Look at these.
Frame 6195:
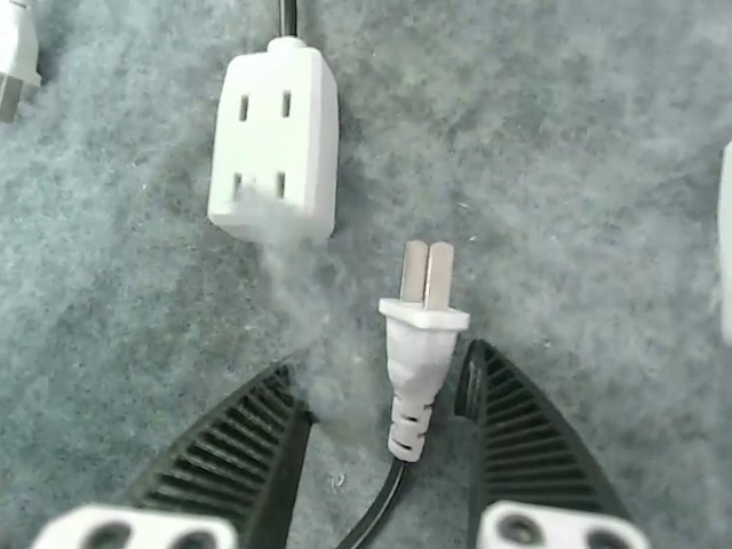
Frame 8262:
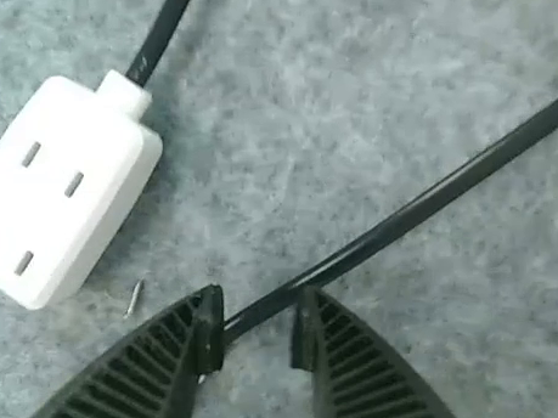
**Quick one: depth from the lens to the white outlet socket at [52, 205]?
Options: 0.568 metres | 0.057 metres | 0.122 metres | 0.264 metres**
0.122 metres

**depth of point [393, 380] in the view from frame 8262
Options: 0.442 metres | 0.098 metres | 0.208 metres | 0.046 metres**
0.098 metres

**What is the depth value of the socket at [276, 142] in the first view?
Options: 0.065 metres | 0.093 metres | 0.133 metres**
0.133 metres

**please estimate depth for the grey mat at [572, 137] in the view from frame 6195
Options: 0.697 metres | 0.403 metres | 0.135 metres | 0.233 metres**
0.135 metres

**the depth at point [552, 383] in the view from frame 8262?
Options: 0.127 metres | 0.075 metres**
0.127 metres

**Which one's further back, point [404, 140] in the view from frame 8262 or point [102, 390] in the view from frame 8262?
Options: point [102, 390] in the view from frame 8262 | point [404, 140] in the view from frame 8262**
point [404, 140] in the view from frame 8262

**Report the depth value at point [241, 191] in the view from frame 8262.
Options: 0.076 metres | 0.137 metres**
0.137 metres

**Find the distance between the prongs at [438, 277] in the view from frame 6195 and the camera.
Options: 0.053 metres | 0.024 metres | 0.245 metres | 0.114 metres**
0.114 metres

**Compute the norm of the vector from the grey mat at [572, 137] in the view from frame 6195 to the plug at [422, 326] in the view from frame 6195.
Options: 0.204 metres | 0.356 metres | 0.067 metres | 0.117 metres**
0.067 metres

